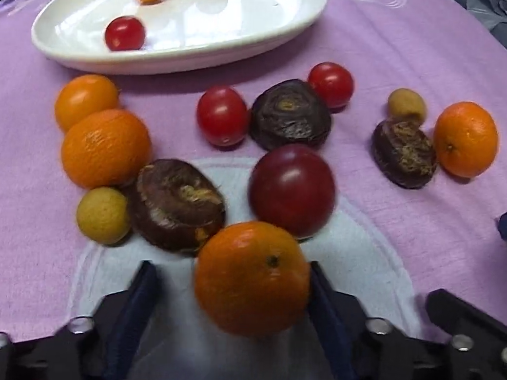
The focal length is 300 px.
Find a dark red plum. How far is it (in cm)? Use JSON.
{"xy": [292, 190], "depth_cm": 11.0}
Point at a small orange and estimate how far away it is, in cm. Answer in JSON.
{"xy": [251, 277], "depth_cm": 9.3}
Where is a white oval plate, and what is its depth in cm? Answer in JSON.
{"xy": [282, 14], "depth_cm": 22.7}
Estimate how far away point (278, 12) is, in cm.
23.0
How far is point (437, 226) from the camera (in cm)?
13.4
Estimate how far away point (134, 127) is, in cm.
12.5
